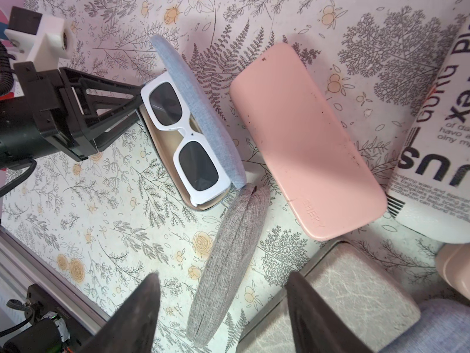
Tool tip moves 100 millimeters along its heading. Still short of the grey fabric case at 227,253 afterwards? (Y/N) N
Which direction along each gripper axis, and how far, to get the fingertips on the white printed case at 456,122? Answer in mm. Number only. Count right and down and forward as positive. [164, -56, 78]
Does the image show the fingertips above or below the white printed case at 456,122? below
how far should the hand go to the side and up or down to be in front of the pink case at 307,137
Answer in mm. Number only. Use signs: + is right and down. [73, -37]
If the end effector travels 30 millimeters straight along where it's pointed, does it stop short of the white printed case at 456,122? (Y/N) Y
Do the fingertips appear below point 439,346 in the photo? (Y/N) N
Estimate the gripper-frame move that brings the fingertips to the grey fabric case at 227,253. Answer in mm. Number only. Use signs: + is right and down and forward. [4, 62, 78]
